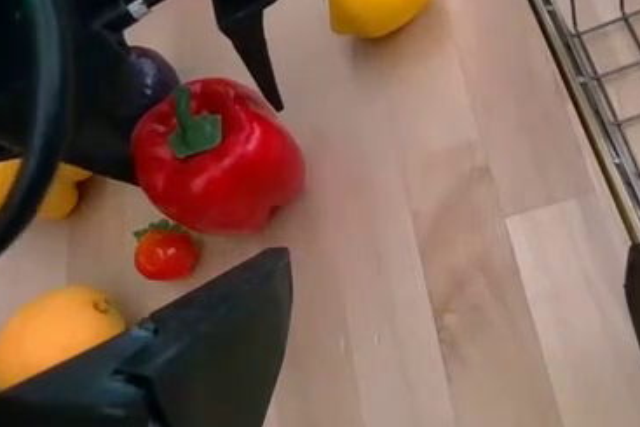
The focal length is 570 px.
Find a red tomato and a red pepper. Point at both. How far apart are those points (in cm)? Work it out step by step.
Red tomato: pixel (164, 246), depth ≈ 32.1 cm
Red pepper: pixel (215, 150), depth ≈ 27.5 cm
Gap across the image ≈ 6.8 cm
Depth gap = 32.1 - 27.5 = 4.6 cm
Distance = sqrt(gap across the image^2 + depth gap^2) = sqrt(6.8^2 + 4.6^2) = 8.2 cm
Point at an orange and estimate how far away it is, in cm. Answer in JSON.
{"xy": [68, 321], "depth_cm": 30.1}
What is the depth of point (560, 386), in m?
0.261
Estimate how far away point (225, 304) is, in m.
0.080
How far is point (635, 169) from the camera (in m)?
0.283
